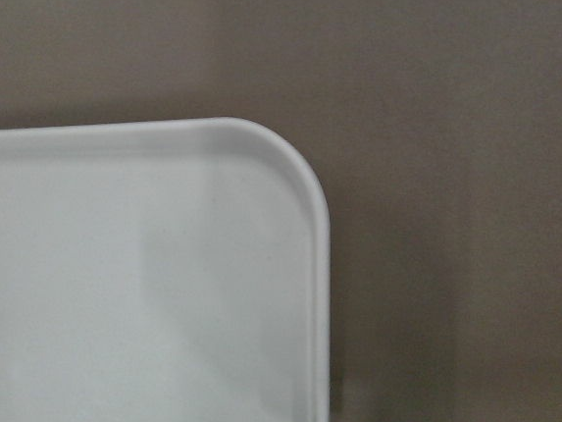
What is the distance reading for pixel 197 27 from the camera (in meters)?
0.18

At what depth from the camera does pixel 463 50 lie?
0.15m

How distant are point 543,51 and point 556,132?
1.00 inches

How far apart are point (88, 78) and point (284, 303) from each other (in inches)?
5.13

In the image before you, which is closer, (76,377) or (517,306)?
(517,306)

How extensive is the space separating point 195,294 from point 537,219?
120 millimetres

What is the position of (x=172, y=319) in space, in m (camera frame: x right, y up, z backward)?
(-0.041, -0.041, -0.170)

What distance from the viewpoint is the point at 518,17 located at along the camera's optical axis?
14.1 cm

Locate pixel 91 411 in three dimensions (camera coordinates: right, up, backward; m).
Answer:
(-0.074, -0.078, -0.177)

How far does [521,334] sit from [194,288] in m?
0.11

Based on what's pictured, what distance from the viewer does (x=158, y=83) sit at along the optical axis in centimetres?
18.7

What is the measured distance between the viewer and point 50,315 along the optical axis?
182 mm

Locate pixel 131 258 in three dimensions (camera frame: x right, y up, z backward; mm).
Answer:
(-57, -18, -175)

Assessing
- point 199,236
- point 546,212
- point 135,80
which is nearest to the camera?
point 546,212

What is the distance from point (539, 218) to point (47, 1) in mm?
217

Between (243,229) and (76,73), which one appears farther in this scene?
(76,73)

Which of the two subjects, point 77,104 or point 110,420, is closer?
point 110,420

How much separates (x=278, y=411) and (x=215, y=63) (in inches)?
5.19

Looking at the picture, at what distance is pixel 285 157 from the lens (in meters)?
0.15

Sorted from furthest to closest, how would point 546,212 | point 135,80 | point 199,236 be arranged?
point 135,80 > point 199,236 > point 546,212

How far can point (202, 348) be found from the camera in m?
0.17

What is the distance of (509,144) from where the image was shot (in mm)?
145

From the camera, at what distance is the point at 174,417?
169 mm
